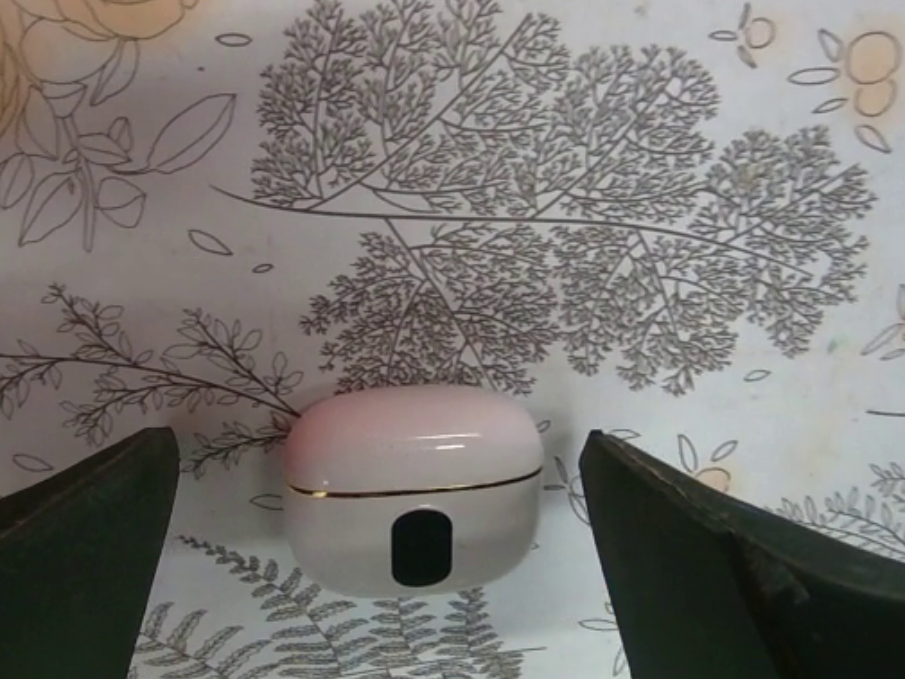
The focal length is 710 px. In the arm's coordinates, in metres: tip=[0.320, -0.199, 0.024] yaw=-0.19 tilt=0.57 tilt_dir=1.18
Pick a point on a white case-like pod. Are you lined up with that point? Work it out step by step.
White case-like pod: pixel (410, 482)
Spot straight below the gripper: (379, 449)
Error right in the picture: about 0.004 m
Error up in the picture: about 0.001 m
Picture right, in the arm's axes = (cos(yaw), sin(yaw)) = (cos(-0.19), sin(-0.19)) = (0.982, -0.189)
Picture up, in the arm's axes = (-sin(yaw), cos(yaw)) = (0.189, 0.982)
Move = error right * picture right + error up * picture up = 0.004 * (0.982, -0.189) + 0.001 * (0.189, 0.982) = (0.004, 0.000) m
New position = tip + move = (0.320, -0.199) + (0.004, 0.000) = (0.324, -0.199) m
Length of the move = sqrt(0.004^2 + 0.000^2) = 0.004 m
Lined up (within 0.02 m)? 0.004 < 0.02, so yes
